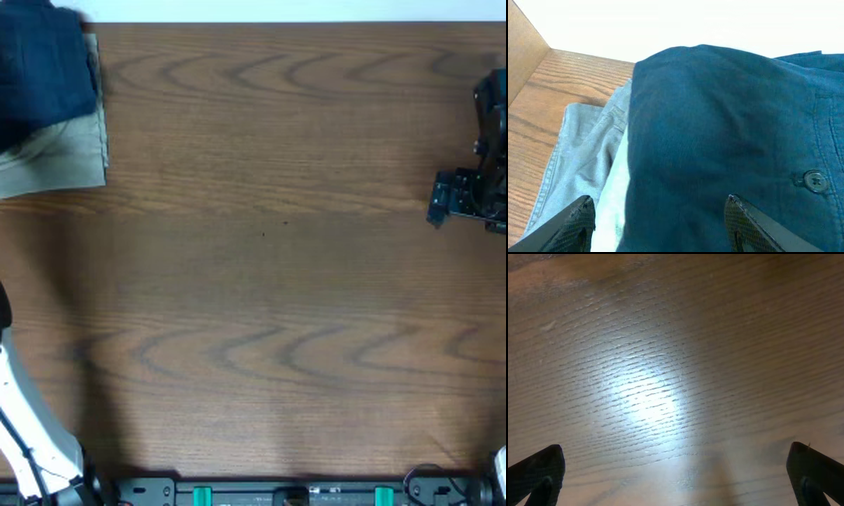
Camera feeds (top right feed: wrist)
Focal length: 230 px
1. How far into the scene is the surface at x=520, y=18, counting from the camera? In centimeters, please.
32 centimeters
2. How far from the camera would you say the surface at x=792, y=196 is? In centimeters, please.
16 centimeters
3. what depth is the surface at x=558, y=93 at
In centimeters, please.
33 centimeters
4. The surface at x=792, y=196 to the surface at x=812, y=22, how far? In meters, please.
0.15 meters
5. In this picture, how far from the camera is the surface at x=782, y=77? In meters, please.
0.22 meters
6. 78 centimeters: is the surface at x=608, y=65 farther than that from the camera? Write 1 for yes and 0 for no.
0
